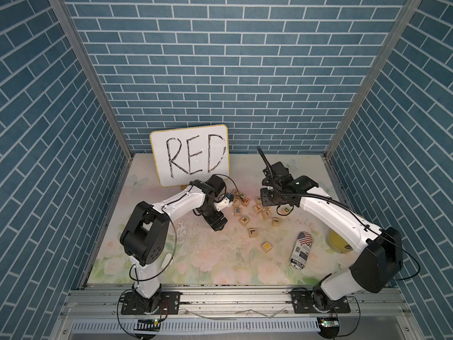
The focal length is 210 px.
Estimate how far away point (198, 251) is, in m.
0.88
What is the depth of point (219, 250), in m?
0.88
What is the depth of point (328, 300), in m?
0.65
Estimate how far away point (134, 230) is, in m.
0.50
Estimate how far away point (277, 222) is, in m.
0.94
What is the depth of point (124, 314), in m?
0.73
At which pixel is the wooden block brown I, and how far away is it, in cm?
(266, 214), 96.0 cm
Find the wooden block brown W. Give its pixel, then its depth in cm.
(244, 220), 93.7 cm
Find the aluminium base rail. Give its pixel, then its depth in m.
(205, 312), 0.744 m
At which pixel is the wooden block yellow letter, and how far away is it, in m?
(266, 247), 0.858 m
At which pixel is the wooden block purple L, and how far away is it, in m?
(252, 232), 0.897 m
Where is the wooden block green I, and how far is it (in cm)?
(276, 221), 93.7 cm
